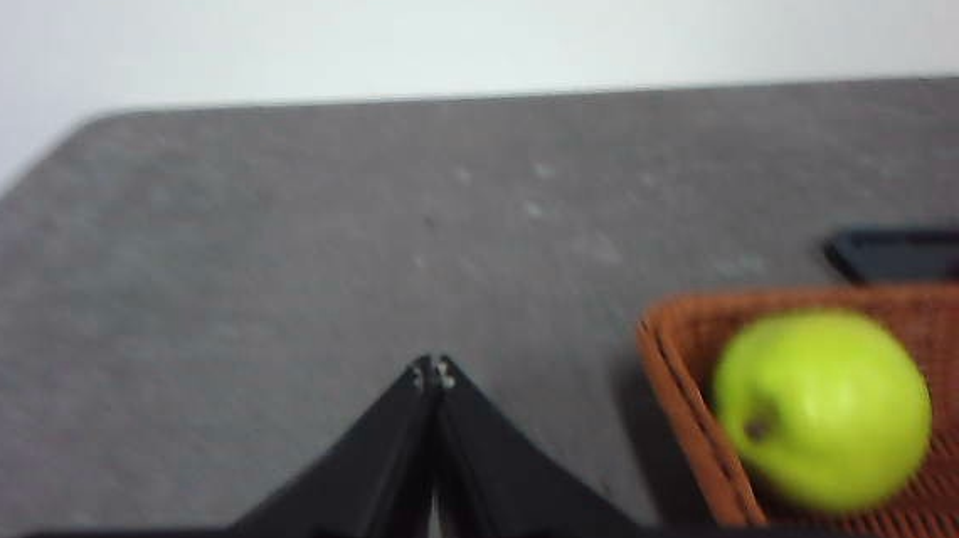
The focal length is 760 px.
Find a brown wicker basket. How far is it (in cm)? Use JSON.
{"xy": [673, 363], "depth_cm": 29.8}
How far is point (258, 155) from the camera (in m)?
0.68
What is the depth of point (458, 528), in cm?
10.0
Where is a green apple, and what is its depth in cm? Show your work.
Pixel: (821, 409)
Endpoints: (821, 308), (821, 511)
Size in pixels = 511 - 308 = 203 px
True size: about 7.4 cm
Depth = focal length * true size / size in pixels = 760 * 7.4 / 203 = 27.7 cm
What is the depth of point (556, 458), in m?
0.35
